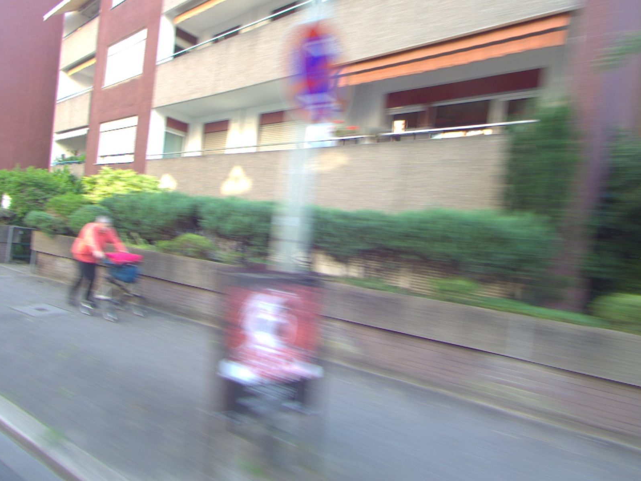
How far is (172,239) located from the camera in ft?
22.9

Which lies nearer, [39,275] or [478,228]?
[478,228]

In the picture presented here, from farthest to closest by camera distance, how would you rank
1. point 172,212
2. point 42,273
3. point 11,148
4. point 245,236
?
point 11,148 → point 42,273 → point 172,212 → point 245,236

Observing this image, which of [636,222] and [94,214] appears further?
[94,214]

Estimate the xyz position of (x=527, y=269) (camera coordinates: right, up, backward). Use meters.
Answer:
(2.24, -0.31, -4.42)

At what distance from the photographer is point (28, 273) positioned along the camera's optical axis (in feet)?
27.7

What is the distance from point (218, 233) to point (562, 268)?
15.3 feet

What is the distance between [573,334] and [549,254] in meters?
1.09

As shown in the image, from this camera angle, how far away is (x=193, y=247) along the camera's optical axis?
5968mm

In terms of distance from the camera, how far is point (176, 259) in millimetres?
6093

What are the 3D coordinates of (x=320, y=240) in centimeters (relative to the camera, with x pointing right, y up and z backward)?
(-1, 0, -505)

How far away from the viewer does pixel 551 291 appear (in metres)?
4.61

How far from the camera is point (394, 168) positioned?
655 centimetres

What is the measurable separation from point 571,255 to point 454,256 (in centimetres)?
189

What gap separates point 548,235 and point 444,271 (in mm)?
1165

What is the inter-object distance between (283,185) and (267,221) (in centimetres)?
274

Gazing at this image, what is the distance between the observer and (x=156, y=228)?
6.56 m

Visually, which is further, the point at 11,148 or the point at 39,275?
the point at 11,148

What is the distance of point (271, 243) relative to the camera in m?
5.58

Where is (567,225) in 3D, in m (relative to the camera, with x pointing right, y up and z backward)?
(2.66, 0.15, -4.43)

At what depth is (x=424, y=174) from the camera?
6.24 m

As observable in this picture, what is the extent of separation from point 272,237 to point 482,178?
3049 millimetres

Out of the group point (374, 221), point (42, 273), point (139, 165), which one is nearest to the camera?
point (374, 221)
